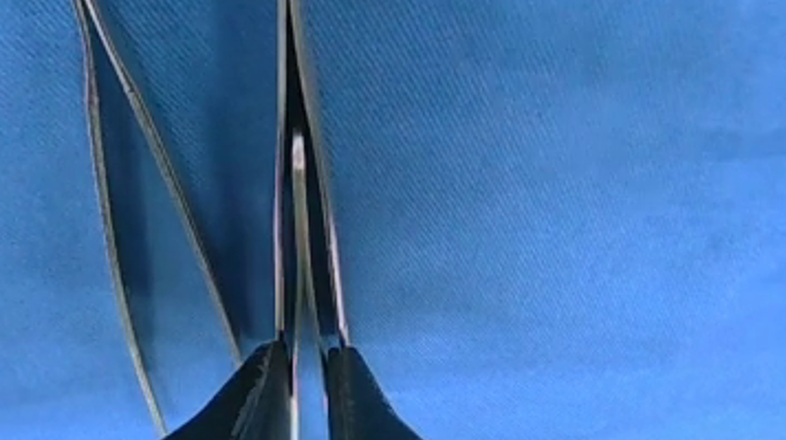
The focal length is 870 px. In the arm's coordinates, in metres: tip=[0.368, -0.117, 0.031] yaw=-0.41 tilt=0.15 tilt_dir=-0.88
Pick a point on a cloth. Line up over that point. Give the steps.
Cloth: at (681, 3)
Going straight down, the gripper lands at: (308, 330)
Error right in the picture: about 0.048 m
Error up in the picture: about 0.065 m
Picture right, in the arm's axes = (cos(yaw), sin(yaw)) = (cos(-0.41), sin(-0.41)) = (0.917, -0.399)
Picture up, in the arm's axes = (-sin(yaw), cos(yaw)) = (0.399, 0.917)
Move = error right * picture right + error up * picture up = 0.048 * (0.917, -0.399) + 0.065 * (0.399, 0.917) = (0.070, 0.040) m
Target = tip + move = (0.368, -0.117) + (0.070, 0.040) = (0.438, -0.077) m
Length of the move = sqrt(0.070^2 + 0.040^2) = 0.081 m
Lined up already (within 0.02 m)? 0.081 >= 0.02, so no
